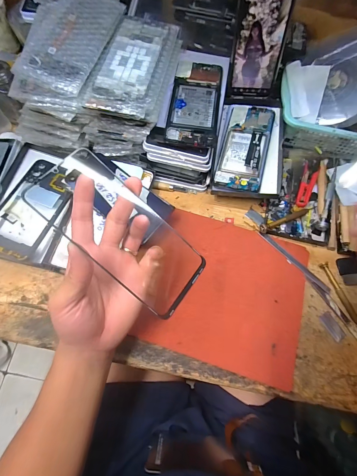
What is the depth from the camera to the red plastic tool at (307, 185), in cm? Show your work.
Opposite edges: (308, 162), (296, 207)
Physical size across the line of sight ≈ 7.7 cm
Apparent size = √((308 − 296)² + (207 − 162)²) = 47 px
Focal length ≈ 260 px
Distance from the camera = focal length × physical size ÷ apparent size = 260 × 7.7 ÷ 47 = 42.6 cm
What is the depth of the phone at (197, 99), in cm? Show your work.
Opposite edges: (201, 63), (189, 145)
Physical size across the line of sight ≈ 12.8 cm
Apparent size = √((201 − 189)² + (145 − 63)²) = 83 px
Distance from the camera = focal length × physical size ÷ apparent size = 260 × 12.8 ÷ 83 = 40.1 cm
